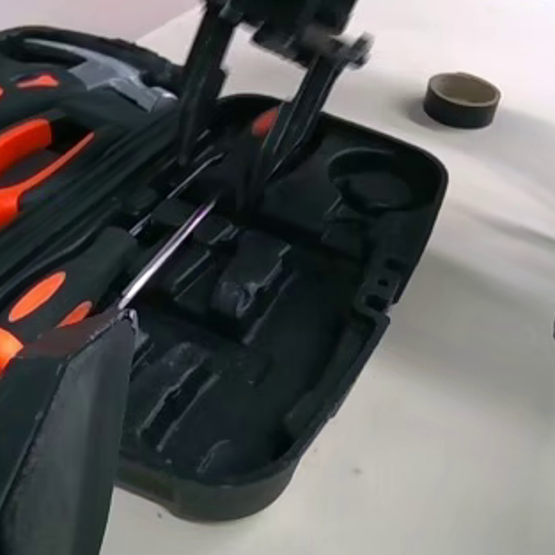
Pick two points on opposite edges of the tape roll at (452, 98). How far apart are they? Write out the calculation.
Actual size ≈ 4.3 cm
Edge pixels: (428, 91), (494, 110)
Apparent size = √((494 − 428)² + (110 − 91)²) = 69 px
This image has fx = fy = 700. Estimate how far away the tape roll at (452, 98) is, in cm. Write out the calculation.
Depth = focal length × actual size / apparent size = 700 × 4.3 / 69 = 43.6 cm
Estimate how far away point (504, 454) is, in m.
0.253
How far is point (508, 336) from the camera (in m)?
0.301
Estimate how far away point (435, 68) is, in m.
0.507
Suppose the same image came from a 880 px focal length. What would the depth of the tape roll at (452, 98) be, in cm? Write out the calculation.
Depth = focal length × actual size / apparent size = 880 × 4.3 / 69 = 54.8 cm
